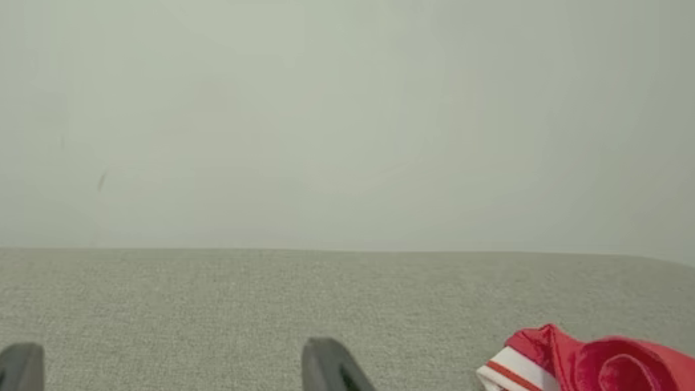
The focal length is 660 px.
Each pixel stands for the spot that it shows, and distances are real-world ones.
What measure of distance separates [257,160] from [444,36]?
0.583 ft

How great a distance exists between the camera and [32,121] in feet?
1.857

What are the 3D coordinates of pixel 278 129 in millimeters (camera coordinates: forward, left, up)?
(596, 62, 57)

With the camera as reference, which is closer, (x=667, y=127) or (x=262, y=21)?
(x=262, y=21)

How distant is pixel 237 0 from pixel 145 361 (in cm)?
34.9

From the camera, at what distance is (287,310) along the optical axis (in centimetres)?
36.6

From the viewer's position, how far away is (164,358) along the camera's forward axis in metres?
0.306

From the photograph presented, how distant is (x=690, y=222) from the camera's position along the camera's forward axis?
662 millimetres

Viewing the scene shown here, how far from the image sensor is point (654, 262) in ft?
1.739

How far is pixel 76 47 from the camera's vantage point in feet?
1.818

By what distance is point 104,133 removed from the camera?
57.7 cm

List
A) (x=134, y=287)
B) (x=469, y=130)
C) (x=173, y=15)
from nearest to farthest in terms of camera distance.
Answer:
(x=134, y=287)
(x=173, y=15)
(x=469, y=130)

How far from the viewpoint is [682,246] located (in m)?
0.668

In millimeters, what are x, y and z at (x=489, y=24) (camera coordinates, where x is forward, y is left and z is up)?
(593, -106, 130)

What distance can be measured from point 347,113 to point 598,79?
201 millimetres

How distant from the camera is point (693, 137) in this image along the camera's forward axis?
637 mm

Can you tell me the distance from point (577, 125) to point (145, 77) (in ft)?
1.199

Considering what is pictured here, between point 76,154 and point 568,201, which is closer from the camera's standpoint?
point 76,154

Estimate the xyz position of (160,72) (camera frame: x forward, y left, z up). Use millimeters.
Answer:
(569, 159, 106)

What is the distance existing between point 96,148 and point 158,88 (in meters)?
0.079

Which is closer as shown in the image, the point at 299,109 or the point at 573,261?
the point at 573,261

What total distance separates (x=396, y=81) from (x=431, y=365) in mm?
318

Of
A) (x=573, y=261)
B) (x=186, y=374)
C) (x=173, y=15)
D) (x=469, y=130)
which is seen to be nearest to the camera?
(x=186, y=374)
